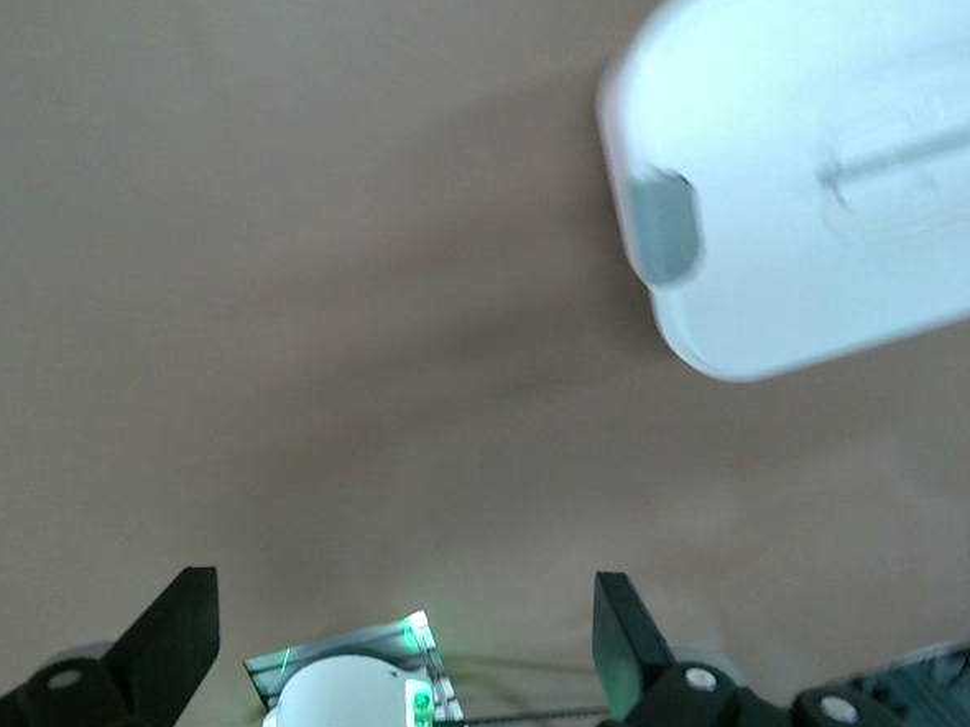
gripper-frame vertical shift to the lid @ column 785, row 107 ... up by 17.7 cm
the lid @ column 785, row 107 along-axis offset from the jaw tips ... 20.6 cm
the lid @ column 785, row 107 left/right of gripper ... right
